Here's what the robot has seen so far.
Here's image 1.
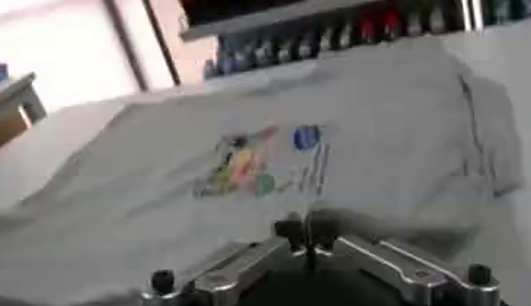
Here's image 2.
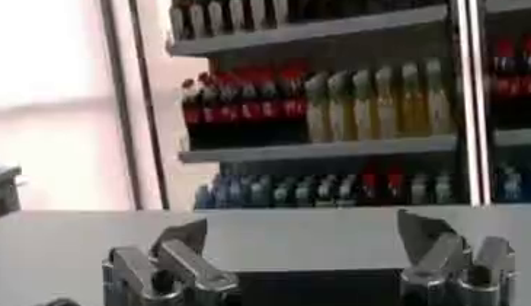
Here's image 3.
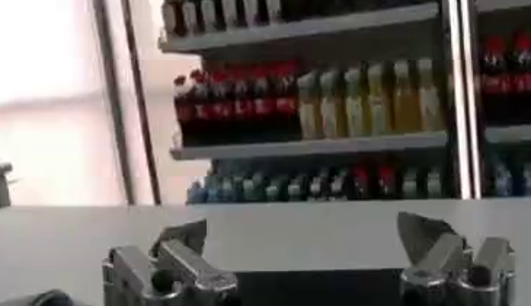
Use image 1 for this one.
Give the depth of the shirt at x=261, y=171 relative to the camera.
About 523 millimeters.
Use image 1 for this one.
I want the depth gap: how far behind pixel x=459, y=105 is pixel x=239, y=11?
About 1071 millimeters.
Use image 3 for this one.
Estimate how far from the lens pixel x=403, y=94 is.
About 1360 millimeters.
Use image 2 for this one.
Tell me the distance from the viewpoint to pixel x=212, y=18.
About 1546 millimeters.
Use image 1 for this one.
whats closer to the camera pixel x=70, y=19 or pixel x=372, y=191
Pixel x=372, y=191.
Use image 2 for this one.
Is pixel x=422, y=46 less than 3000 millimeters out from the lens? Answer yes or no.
Yes.
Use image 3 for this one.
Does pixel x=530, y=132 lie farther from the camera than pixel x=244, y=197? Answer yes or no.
No.
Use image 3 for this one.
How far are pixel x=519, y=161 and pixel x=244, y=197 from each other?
About 869 millimeters.
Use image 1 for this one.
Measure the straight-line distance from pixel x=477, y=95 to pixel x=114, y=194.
About 428 millimeters.
